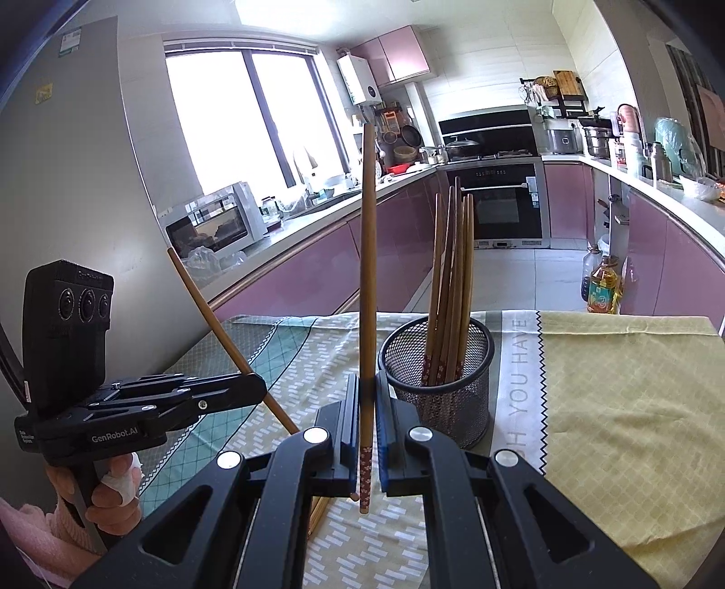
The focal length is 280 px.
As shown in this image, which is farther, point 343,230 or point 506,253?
point 506,253

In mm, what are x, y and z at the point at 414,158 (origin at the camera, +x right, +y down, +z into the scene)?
(479, -1492, 2357)

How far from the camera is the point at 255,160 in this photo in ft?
4.77

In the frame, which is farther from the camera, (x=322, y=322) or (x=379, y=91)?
(x=379, y=91)

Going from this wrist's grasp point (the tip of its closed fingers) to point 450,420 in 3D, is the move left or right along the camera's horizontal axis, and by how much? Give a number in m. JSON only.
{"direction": "right", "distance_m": 0.062}

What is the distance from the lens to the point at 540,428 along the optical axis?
19.9 centimetres

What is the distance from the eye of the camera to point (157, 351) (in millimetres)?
481

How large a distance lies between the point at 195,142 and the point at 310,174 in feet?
2.50

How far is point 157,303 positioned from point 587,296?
1.91 m

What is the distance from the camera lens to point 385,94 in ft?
7.14

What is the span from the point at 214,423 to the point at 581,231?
2505 mm

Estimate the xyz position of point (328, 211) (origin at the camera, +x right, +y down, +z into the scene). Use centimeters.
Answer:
(-15.9, -44.8, 115.6)

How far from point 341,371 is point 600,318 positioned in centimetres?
35.4

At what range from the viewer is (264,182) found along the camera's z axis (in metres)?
1.54

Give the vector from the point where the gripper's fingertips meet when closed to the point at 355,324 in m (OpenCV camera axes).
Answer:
(-0.014, -0.020, 0.288)

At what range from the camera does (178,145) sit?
0.94 m

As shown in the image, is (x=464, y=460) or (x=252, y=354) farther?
(x=252, y=354)

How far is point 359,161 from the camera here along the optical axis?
210.7 centimetres

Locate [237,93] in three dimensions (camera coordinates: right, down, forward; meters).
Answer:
(-0.816, -1.410, 1.221)

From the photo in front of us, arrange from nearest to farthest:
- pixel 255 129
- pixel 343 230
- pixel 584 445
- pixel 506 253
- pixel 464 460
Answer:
pixel 464 460 → pixel 584 445 → pixel 343 230 → pixel 255 129 → pixel 506 253

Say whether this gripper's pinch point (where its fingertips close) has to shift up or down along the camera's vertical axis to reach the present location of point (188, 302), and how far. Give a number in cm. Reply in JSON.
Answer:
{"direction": "up", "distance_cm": 6.3}

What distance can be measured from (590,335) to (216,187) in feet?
5.39

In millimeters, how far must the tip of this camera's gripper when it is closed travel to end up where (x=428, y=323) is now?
117

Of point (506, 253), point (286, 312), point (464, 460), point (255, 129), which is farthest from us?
point (506, 253)

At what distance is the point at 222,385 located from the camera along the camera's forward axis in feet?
0.46

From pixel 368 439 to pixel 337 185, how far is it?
2.01 metres

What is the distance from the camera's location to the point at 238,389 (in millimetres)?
141
